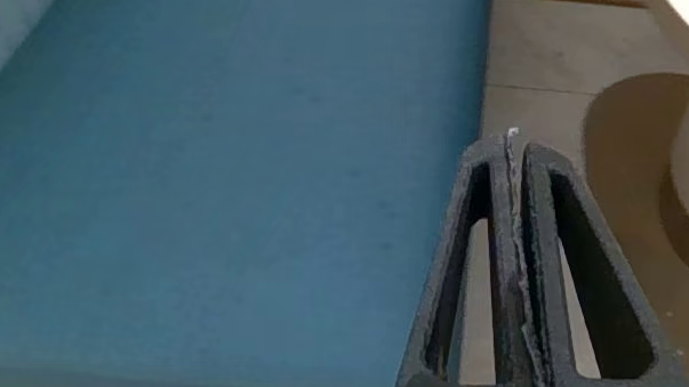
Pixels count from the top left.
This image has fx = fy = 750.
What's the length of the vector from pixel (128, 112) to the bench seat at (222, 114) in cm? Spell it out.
Nine centimetres.

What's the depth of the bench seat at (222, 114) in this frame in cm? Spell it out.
Seventy-five centimetres.

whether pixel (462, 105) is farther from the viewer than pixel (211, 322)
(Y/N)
Y.

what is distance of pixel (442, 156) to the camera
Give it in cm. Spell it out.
Seventy centimetres.

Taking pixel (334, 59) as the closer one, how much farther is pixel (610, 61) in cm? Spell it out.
Seventy-one centimetres.

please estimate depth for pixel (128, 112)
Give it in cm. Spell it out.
Seventy-six centimetres.

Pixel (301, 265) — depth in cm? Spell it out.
Sixty-three centimetres.

